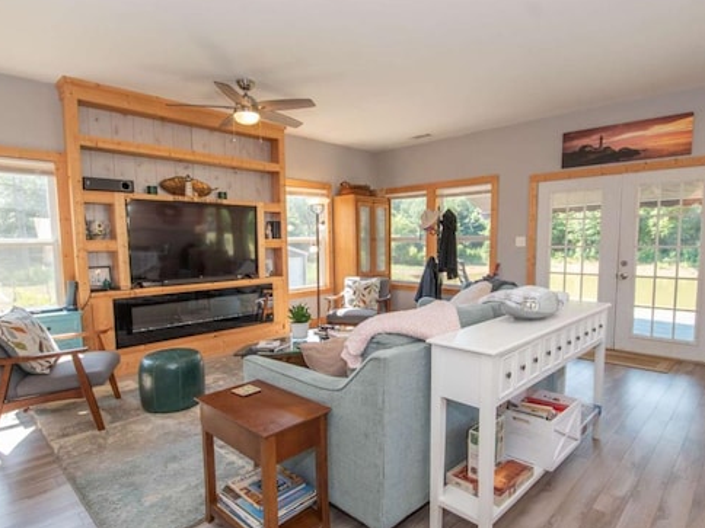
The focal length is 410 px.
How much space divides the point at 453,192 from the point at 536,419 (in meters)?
4.41

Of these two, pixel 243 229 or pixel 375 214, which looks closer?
pixel 243 229

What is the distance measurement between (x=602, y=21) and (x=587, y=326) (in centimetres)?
201

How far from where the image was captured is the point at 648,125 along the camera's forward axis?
13.8 feet

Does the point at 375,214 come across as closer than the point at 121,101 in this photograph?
No

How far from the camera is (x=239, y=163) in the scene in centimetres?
479

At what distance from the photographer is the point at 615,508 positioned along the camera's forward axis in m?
1.95

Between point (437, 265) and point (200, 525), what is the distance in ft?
12.4

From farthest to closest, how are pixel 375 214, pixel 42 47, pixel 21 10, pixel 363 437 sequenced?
pixel 375 214 > pixel 42 47 > pixel 21 10 > pixel 363 437

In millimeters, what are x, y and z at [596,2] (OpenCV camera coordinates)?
(1476, -1585, 2473)

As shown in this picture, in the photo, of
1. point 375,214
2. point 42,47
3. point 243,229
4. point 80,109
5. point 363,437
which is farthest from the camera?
point 375,214

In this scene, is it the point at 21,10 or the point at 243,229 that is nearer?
the point at 21,10

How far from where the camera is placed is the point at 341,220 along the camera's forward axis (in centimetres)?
605

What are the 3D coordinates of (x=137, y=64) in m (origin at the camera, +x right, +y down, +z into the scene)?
(-1.73, -1.60, 3.30)

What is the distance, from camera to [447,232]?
4915 mm

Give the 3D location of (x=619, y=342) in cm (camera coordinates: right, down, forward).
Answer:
(294, 87, 448)

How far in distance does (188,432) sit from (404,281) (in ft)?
14.3

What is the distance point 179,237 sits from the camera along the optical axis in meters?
4.31

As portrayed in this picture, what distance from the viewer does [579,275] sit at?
15.5 feet

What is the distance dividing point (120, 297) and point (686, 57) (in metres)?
5.28

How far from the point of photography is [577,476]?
7.24ft

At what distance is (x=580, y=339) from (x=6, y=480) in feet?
10.5

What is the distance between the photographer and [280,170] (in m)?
5.17
